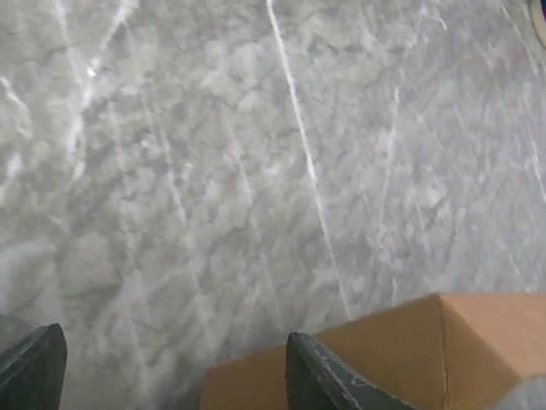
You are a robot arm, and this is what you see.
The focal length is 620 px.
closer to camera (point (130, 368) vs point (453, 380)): Point (453, 380)
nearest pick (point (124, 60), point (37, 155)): Point (37, 155)
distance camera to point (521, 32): 481 mm
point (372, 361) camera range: 138 mm
